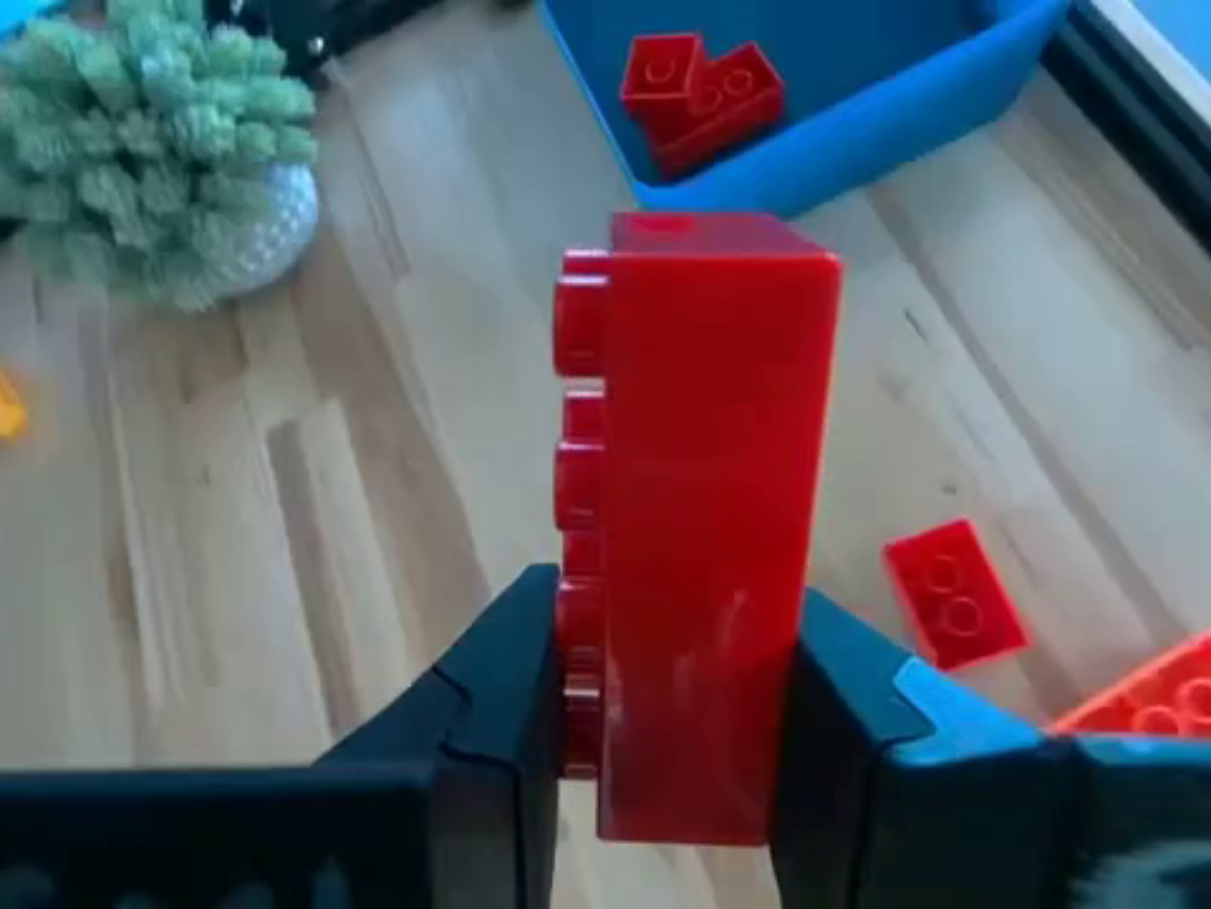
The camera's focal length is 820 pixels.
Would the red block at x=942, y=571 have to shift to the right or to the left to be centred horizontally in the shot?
left
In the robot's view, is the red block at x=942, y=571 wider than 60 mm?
no
